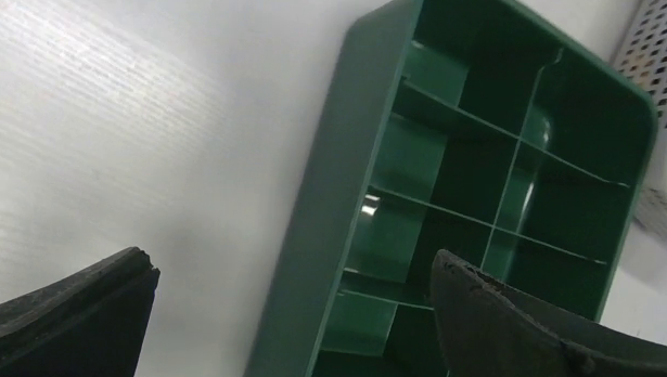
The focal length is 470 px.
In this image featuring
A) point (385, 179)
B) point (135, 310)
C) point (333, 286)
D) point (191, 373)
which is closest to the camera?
point (135, 310)

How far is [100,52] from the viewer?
0.791 feet

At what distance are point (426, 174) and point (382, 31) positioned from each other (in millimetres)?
129

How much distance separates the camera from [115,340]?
0.115 metres

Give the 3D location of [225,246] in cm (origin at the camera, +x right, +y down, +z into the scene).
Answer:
(-6.8, 3.6, 28.8)

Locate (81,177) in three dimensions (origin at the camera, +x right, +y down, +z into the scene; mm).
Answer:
(-135, -6, 243)

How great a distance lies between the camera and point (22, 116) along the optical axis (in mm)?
226

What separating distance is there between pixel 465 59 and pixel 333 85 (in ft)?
0.350

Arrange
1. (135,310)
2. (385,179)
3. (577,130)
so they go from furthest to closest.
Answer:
(577,130) → (385,179) → (135,310)

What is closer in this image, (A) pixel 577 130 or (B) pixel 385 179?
(B) pixel 385 179

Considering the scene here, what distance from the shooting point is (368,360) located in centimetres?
34.4

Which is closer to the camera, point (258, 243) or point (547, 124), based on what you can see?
point (258, 243)

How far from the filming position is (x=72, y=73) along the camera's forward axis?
0.772 feet

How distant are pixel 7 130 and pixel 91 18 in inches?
2.79

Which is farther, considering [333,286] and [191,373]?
[191,373]

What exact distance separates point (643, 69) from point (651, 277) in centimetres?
26.2

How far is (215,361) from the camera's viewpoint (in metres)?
0.293

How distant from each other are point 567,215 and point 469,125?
12.3cm

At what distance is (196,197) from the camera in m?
0.275

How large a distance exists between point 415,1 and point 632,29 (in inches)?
11.95

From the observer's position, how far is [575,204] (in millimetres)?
364

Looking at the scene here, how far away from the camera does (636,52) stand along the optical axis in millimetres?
419

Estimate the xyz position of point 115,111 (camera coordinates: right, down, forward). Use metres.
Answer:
(-0.118, -0.042, 0.248)
